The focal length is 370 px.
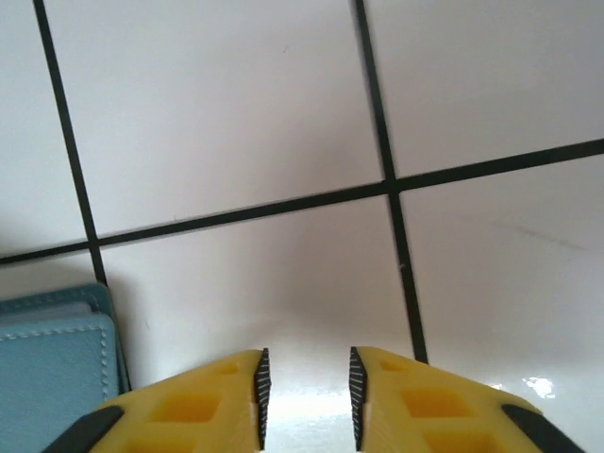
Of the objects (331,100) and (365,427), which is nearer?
(365,427)

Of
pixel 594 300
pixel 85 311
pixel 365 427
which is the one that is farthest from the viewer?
pixel 85 311

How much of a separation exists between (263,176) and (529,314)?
86mm

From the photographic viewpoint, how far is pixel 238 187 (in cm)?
11.5

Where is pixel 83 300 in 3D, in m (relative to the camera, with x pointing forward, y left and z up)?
(0.127, 0.075, -0.024)

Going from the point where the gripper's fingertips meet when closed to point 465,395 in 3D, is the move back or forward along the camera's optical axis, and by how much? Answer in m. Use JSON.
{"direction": "back", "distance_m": 0.028}

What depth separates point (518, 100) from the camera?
0.099m

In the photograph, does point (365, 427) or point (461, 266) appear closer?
point (365, 427)

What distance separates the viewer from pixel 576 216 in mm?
99

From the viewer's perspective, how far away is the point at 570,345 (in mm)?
103

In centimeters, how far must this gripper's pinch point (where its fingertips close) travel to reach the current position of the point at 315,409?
3.3

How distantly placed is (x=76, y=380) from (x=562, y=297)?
6.08 inches

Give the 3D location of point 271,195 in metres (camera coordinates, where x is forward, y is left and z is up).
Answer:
(0.113, 0.009, 0.011)

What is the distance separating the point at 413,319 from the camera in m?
0.109

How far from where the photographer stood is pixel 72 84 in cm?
12.1

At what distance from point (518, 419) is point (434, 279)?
0.170 ft

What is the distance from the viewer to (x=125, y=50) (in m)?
0.117

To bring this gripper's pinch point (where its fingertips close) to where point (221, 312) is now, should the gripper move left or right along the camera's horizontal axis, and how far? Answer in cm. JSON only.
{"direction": "left", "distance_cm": 2.8}

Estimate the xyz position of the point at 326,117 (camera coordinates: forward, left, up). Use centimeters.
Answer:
(10.8, -0.7, 3.3)

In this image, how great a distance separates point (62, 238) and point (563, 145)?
6.19 inches

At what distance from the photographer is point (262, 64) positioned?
0.110 m

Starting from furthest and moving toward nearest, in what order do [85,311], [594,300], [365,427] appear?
1. [85,311]
2. [594,300]
3. [365,427]

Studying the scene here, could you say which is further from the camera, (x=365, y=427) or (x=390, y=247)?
(x=390, y=247)

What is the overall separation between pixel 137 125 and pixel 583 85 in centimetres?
12.8

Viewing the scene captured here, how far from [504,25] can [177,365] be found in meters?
0.141

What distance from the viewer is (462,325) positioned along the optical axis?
10.7 cm

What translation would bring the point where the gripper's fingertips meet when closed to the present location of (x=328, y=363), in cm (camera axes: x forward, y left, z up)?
(2.2, -0.6, -0.7)
